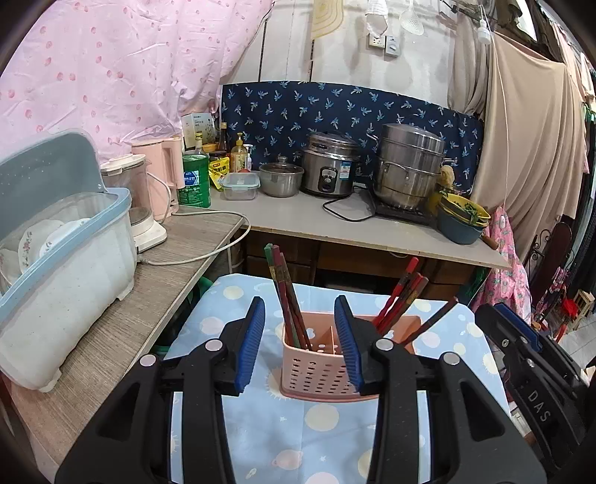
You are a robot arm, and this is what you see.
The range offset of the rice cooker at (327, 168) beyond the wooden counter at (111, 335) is 61.6 centimeters.
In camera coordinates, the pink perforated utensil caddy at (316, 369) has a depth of 24.7 centimeters.
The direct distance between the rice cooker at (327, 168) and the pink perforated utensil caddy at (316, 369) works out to 78.3 centimeters.
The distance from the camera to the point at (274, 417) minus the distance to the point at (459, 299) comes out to -62.2 centimeters.
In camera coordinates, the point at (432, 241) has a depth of 73.4 centimeters.
